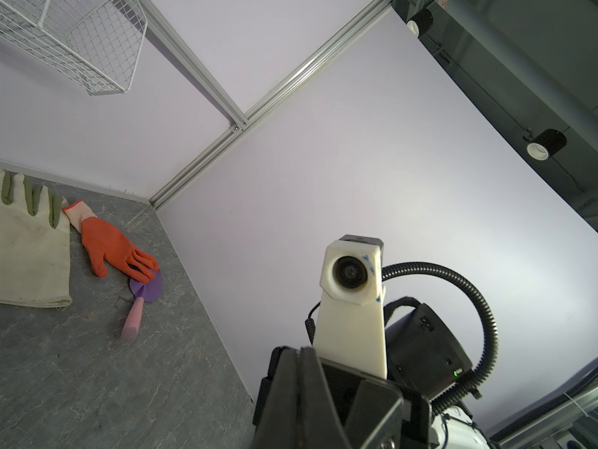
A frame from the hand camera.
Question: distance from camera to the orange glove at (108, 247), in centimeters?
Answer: about 53.1 cm

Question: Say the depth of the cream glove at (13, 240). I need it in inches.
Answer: about 15.3 in

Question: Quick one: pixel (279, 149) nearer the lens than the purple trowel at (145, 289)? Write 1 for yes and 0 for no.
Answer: 0

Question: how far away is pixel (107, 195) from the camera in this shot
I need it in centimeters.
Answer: about 65.1 cm

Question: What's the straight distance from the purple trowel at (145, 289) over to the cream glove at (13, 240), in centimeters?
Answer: about 23.1 cm

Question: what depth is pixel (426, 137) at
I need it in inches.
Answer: about 28.1 in

